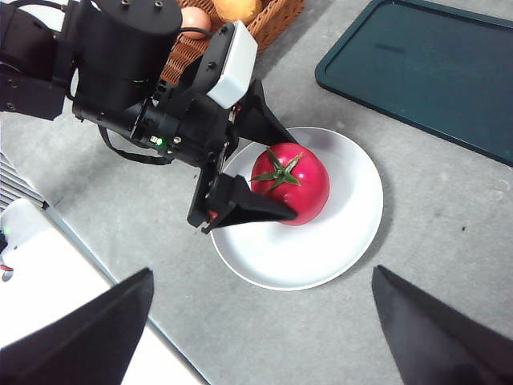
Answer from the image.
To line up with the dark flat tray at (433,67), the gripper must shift right.
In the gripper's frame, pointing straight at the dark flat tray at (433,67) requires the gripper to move up.
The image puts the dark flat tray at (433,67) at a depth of 41.0 cm.
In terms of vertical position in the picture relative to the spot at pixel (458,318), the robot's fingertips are further up.
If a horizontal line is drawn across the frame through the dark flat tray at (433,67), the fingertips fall below it.
